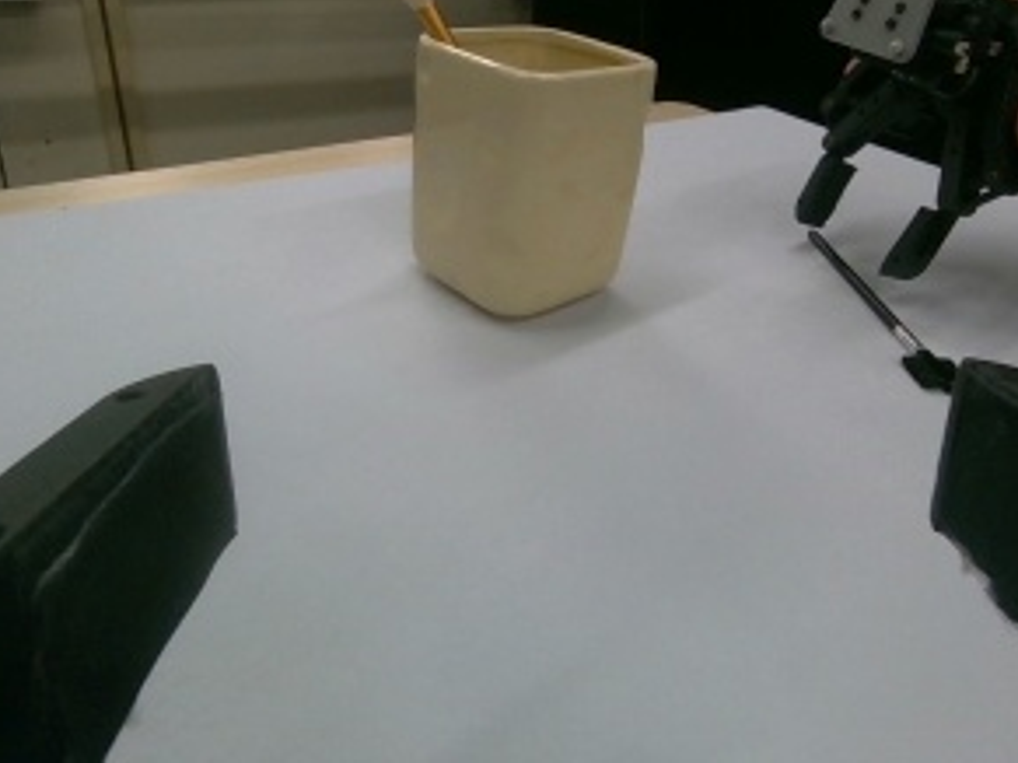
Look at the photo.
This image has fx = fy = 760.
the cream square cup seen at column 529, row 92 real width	9.9 cm.
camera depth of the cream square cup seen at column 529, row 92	28.2 cm.
